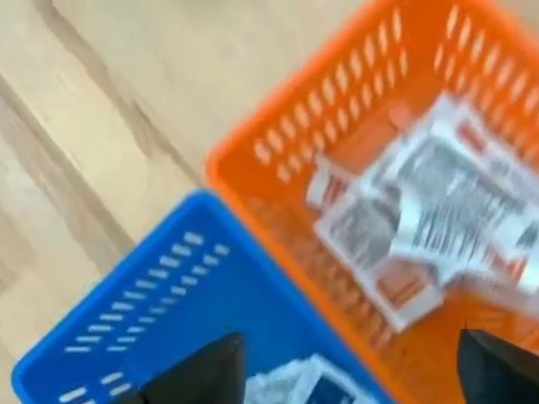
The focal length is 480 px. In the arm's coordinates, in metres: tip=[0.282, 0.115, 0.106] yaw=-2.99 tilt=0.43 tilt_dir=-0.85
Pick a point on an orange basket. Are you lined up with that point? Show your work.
Orange basket: at (450, 213)
Going straight down, the gripper lands at: (386, 310)
Gap right in the image ~ 0.026 m
Gap up in the image ~ 0.039 m
Image right, in the arm's axes = (cos(yaw), sin(yaw)) = (cos(-2.99), sin(-2.99)) = (-0.989, -0.151)
Image up, in the arm's axes = (-sin(yaw), cos(yaw)) = (0.151, -0.989)
Move = gap right * image right + gap up * image up = 0.026 * (-0.989, -0.151) + 0.039 * (0.151, -0.989) = (-0.020, -0.042) m
New position = tip + move = (0.282, 0.115) + (-0.020, -0.042) = (0.262, 0.073) m
Distance to move = sqrt((-0.020)**2 + (-0.042)**2) = 0.047 m
Lined up (within 0.02 m)? 0.047 >= 0.02, so no
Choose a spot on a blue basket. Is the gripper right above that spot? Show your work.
Blue basket: at (223, 312)
Going straight down, the gripper lands at: (386, 310)
Gap right in the image ~ -0.077 m
Gap up in the image ~ -0.003 m
Image right, in the arm's axes = (cos(yaw), sin(yaw)) = (cos(-2.99), sin(-2.99)) = (-0.989, -0.151)
Image up, in the arm's axes = (-sin(yaw), cos(yaw)) = (0.151, -0.989)
Move = gap right * image right + gap up * image up = -0.077 * (-0.989, -0.151) + (-0.003) * (0.151, -0.989) = (0.076, 0.015) m
New position = tip + move = (0.282, 0.115) + (0.076, 0.015) = (0.358, 0.130) m
Distance to move = sqrt(0.076**2 + 0.015**2) = 0.077 m
Lined up (within 0.02 m)? 0.077 >= 0.02, so no
